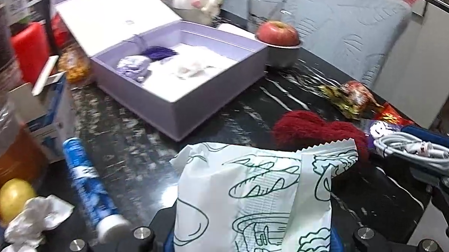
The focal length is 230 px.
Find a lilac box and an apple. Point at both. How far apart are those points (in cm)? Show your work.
Lilac box: at (110, 13), depth ≈ 37.1 cm
Apple: at (274, 32), depth ≈ 38.5 cm
Offset across the image ≈ 33.6 cm
Depth offset = 38.5 − 37.1 = 1.4 cm
Distance = √(offset across the image² + depth offset²) = √(33.6² + 1.4²) = 33.6 cm
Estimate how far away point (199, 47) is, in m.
0.465
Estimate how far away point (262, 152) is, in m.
0.090
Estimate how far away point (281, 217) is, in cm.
7.9
